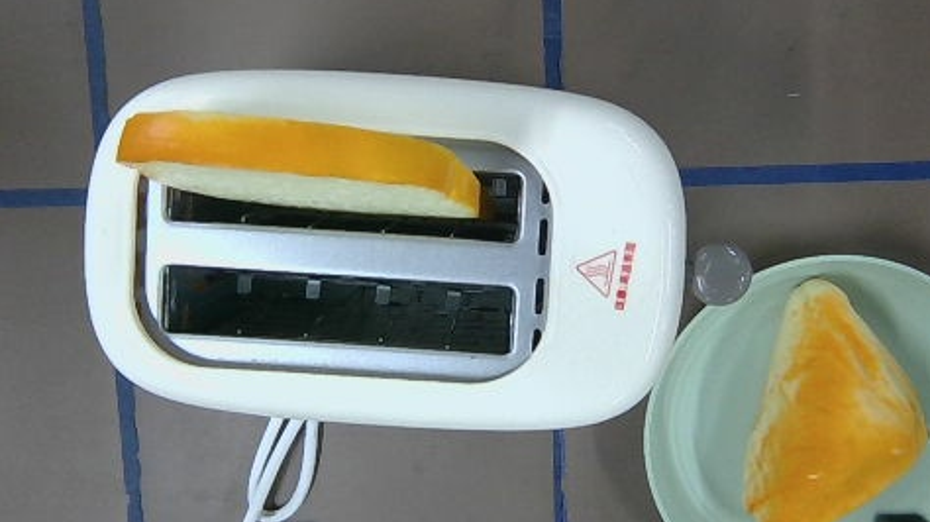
| depth of the white two-slot toaster | 336 mm |
| width of the white two-slot toaster | 128 mm |
| the white two-slot toaster major axis length | 220 mm |
